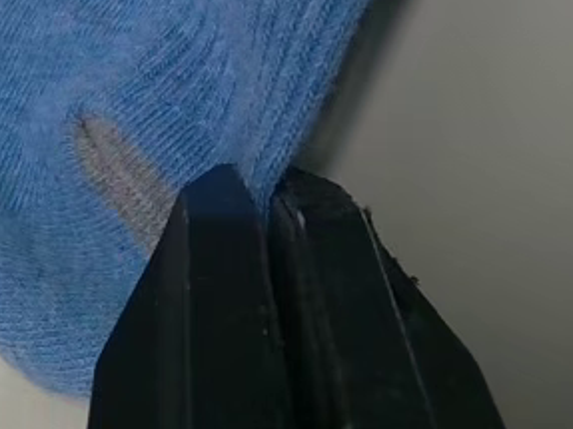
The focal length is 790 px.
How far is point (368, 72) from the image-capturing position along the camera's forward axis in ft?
0.320

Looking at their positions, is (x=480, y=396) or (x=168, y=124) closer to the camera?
(x=480, y=396)

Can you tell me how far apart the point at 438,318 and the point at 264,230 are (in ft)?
0.067

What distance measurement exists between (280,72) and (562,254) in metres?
0.036

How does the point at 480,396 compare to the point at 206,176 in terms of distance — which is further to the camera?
the point at 206,176

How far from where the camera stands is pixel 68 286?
0.347 ft

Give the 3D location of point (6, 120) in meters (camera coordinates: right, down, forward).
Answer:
(-0.043, -0.014, 0.117)

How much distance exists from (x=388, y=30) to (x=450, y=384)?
0.156 ft

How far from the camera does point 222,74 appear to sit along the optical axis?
0.103 meters

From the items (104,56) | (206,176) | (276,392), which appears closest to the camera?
(276,392)

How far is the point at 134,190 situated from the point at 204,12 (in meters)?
0.026

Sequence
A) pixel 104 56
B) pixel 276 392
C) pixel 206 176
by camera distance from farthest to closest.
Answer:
pixel 104 56 > pixel 206 176 > pixel 276 392

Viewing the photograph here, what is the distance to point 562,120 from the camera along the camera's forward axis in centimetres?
9.2

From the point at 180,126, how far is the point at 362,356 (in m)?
0.049

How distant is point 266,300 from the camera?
70 mm

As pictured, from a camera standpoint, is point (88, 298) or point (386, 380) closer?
point (386, 380)

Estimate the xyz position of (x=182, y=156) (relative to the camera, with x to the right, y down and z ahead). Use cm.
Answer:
(-1.4, -0.8, 10.3)

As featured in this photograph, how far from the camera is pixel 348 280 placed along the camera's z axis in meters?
0.072

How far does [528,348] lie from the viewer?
88mm

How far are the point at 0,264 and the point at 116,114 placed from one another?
2.7cm

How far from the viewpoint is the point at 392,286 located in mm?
74

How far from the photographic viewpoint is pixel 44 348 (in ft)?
0.341

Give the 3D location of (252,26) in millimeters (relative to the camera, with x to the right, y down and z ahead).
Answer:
(-4, -23, 94)
